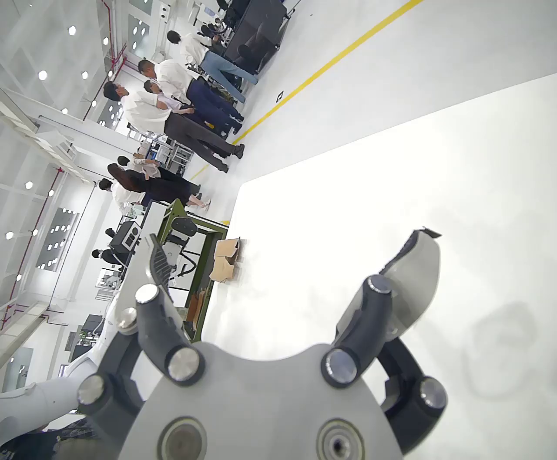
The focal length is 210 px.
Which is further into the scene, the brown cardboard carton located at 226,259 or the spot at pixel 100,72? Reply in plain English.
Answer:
The spot at pixel 100,72 is further.
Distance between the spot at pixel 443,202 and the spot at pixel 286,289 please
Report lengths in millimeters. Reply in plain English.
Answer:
My estimate is 326 mm.
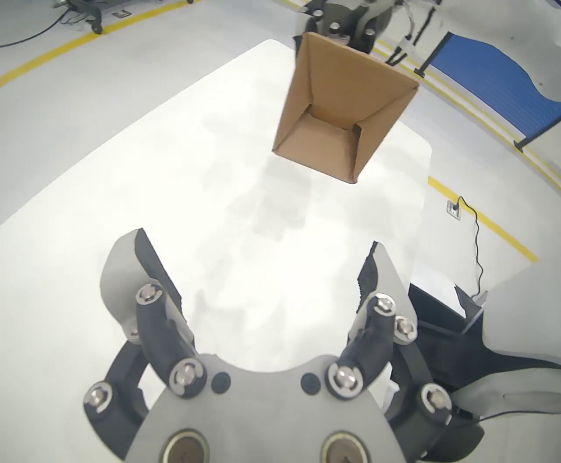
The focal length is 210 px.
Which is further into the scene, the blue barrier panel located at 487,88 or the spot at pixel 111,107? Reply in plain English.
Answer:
The blue barrier panel located at 487,88 is further.
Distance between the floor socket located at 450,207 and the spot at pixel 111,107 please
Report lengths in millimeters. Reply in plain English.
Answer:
My estimate is 2261 mm.
